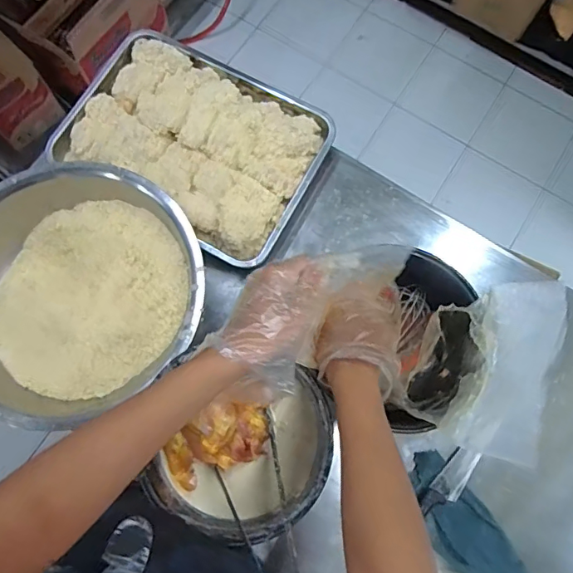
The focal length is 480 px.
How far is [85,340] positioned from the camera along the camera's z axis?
0.68 meters

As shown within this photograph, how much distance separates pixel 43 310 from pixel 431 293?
1.778ft

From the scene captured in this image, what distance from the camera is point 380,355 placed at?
52.5 centimetres

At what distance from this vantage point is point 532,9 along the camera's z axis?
1508mm

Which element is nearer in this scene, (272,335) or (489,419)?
(272,335)

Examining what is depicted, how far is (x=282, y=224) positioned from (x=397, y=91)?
3.969 ft

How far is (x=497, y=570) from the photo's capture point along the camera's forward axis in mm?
639

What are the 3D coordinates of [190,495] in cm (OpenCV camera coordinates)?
(-12.5, 27.2, 62.9)

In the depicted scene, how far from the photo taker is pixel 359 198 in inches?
30.49

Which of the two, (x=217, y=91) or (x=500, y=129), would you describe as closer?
(x=217, y=91)

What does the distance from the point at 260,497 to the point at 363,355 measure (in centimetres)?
25.8

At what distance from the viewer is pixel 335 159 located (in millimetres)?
778

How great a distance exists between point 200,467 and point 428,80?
156.8cm

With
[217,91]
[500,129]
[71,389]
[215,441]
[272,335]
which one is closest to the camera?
[272,335]

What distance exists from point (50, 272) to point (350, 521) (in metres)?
0.54

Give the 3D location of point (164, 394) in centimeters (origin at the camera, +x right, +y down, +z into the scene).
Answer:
(-9.9, 8.8, 39.3)

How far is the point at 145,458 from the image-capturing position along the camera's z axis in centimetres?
39.0

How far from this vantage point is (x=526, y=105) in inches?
65.55

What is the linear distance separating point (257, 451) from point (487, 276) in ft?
1.42

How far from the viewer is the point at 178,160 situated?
724mm

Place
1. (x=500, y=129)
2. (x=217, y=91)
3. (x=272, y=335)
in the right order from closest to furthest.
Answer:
(x=272, y=335), (x=217, y=91), (x=500, y=129)

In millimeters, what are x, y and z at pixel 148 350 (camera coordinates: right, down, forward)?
(-199, 92, 694)
